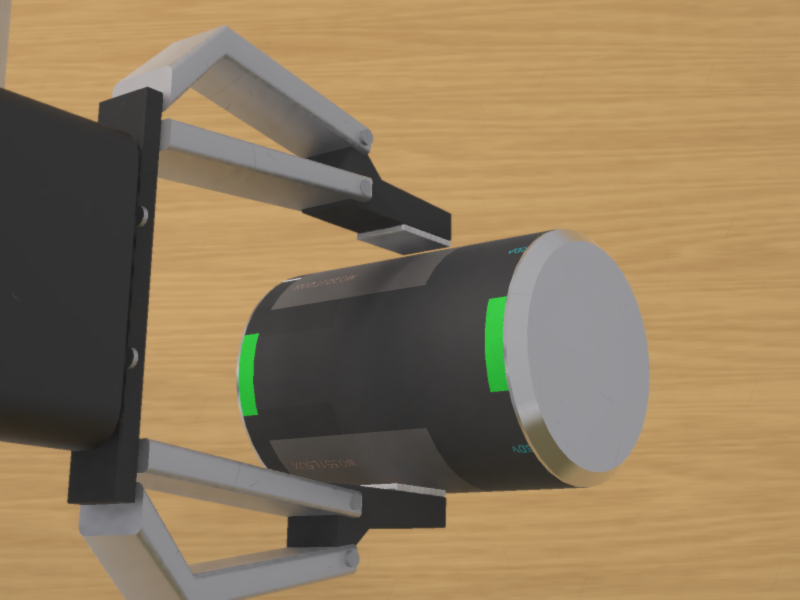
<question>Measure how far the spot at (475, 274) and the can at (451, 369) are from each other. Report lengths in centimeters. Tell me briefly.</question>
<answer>Estimated: 2.8 cm.</answer>
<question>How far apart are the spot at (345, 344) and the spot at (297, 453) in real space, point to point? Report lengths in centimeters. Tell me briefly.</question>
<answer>I get 4.2 cm.</answer>
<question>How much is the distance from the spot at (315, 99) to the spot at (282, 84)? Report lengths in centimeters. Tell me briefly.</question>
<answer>About 1.3 cm.</answer>
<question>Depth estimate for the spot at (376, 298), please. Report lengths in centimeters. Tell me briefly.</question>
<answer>39.9 cm or so.</answer>
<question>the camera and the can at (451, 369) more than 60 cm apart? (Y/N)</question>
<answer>N</answer>
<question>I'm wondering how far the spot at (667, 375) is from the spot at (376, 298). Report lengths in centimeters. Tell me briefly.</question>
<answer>roughly 112.1 cm</answer>
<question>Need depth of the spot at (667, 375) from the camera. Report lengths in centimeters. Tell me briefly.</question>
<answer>147.7 cm, roughly.</answer>
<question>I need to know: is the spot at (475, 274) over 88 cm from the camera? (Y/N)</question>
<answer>N</answer>
